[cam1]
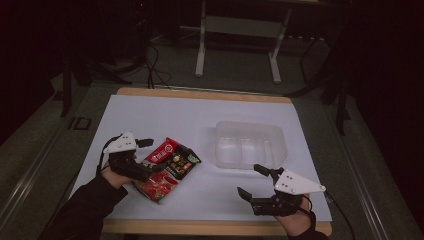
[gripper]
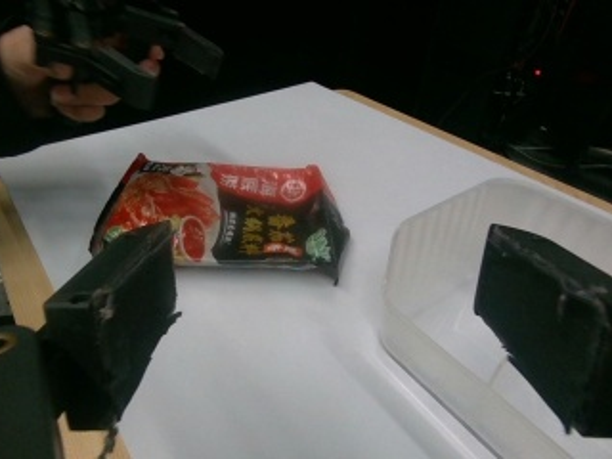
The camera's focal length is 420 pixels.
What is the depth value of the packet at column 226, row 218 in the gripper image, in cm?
Roughly 37.0 centimeters.
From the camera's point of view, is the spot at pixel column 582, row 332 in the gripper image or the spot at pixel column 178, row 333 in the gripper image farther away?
The spot at pixel column 178, row 333 in the gripper image.
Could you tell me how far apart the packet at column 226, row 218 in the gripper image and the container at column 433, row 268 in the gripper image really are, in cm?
Roughly 17.9 centimeters.
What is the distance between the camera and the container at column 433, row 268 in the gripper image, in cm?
Roughly 31.7 centimeters.
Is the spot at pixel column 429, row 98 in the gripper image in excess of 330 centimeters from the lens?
No.
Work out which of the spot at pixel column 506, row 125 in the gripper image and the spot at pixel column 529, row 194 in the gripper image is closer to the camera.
The spot at pixel column 529, row 194 in the gripper image.
